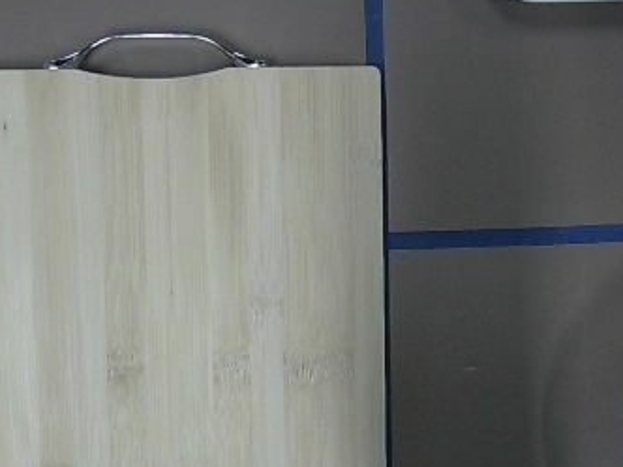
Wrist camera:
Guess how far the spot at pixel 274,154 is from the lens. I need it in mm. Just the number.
463
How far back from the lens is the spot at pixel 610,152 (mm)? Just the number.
478
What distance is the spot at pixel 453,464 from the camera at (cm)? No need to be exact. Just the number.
49
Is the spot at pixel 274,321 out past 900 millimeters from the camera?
No
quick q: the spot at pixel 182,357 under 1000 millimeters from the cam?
Yes
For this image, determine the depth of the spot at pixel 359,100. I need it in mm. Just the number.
463
